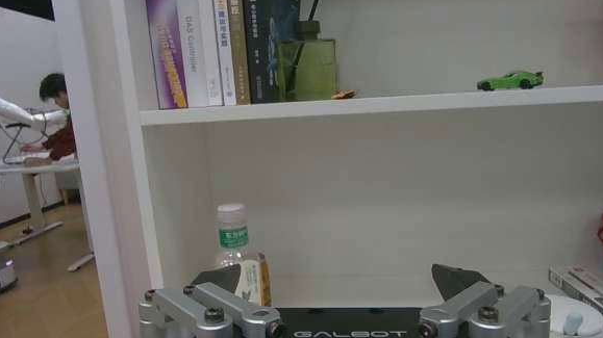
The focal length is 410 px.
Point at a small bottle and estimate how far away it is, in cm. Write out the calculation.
Pixel: (306, 78)
Edges: (279, 61), (335, 61)
Size in the image = 335 - 279 = 56 px
True size ~ 8.5 cm
Distance from the camera = focal length * true size / size in the image = 410 * 8.5 / 56 = 62.2 cm
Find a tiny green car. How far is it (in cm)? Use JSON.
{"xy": [524, 79], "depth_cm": 53.4}
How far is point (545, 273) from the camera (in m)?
0.762
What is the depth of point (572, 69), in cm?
70.6
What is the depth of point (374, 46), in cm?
72.2
